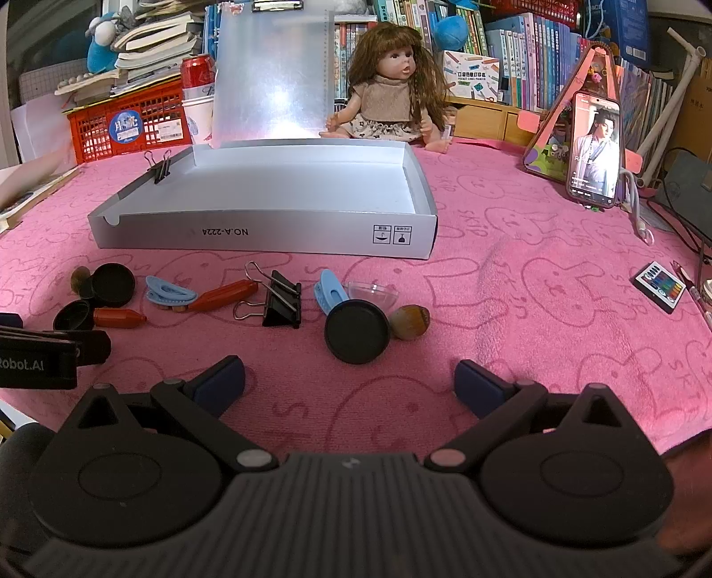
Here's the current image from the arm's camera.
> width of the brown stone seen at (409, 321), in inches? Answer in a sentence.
The width of the brown stone seen at (409, 321) is 0.9 inches.
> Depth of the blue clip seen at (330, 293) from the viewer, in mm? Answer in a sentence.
The estimated depth of the blue clip seen at (330, 293) from the camera is 186 millimetres.
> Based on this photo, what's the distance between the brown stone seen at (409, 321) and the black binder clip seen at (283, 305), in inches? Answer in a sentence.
The distance from the brown stone seen at (409, 321) to the black binder clip seen at (283, 305) is 2.7 inches.
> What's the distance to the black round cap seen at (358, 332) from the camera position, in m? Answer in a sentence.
Seen from the camera, the black round cap seen at (358, 332) lies at a depth of 0.165 metres.
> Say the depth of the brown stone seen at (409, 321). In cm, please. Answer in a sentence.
Looking through the camera, the brown stone seen at (409, 321) is about 17.1 centimetres away.
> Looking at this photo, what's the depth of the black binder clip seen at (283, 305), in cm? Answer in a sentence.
The distance between the lens and the black binder clip seen at (283, 305) is 18.1 centimetres.
